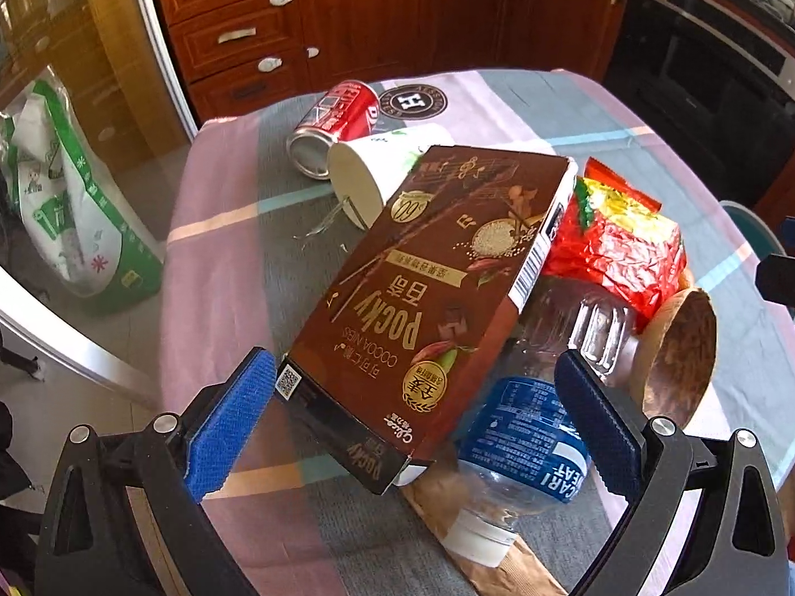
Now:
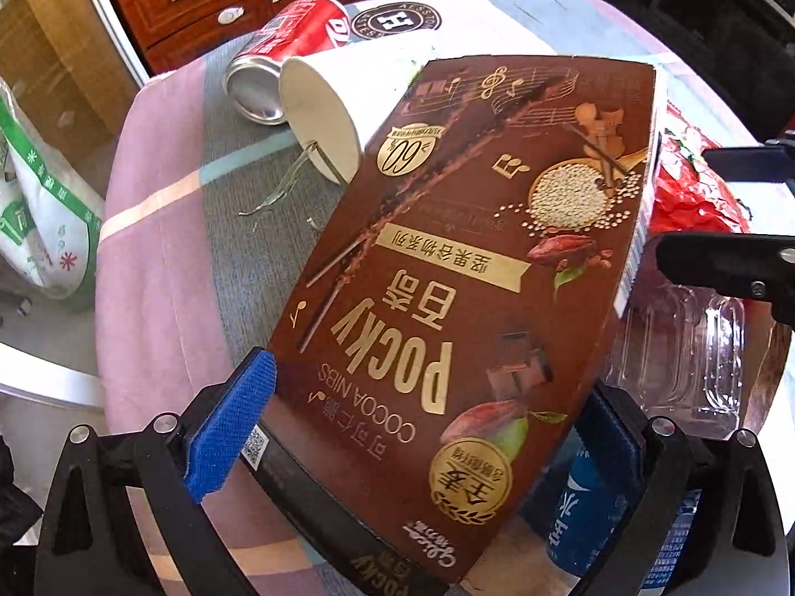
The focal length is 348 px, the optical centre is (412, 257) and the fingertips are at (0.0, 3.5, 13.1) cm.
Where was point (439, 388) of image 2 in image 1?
[412, 336]
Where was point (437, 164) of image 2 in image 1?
[426, 217]
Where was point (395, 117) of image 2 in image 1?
[404, 185]
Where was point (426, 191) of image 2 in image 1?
[418, 233]
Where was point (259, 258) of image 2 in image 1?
[302, 266]
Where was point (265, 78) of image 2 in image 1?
[320, 145]
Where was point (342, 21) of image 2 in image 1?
[375, 107]
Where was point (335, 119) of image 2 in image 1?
[365, 185]
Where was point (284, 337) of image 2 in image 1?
[321, 314]
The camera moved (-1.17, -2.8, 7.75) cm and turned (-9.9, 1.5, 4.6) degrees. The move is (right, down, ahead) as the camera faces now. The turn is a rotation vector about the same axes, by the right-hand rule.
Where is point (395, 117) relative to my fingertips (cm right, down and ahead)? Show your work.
Same point in image 1: (404, 185)
Lens distortion: too large to triangulate
Depth ≈ 13.5 cm
Right of the camera ≈ -0.7 cm
Down from the camera ≈ -5.8 cm
Offset = (right, down, depth) - fingertips = (-0.7, -5.8, 13.5) - (0.0, 3.5, 13.1) = (-0.7, -9.3, 0.4) cm
Would the fingertips close on that exact spot? no
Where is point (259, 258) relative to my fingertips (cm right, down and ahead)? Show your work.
Same point in image 1: (302, 266)
Lens distortion: small
Corrected for the turn = (302, 266) rotated by (9.9, -1.5, -4.6) degrees = (290, 215)
Disparity in y = 215 - 258 = -43 px
Pixels from centre = 215 - 257 = -42 px
Depth = (focal length · move down - pixels from centre · move ahead) / disparity = (348 · (-2.8) - (-42) · 7.75) / (-43) = (-974.4 - (-325.5)) / (-43) = -648.9 / (-43) = 15.1 cm
Right of the camera ≈ -7.1 cm
Down from the camera ≈ 0.1 cm
Offset = (right, down, depth) - fingertips = (-7.1, 0.1, 15.1) - (0.0, 3.5, 13.1) = (-7.1, -3.4, 2.0) cm
Would the fingertips close on that exact spot? no
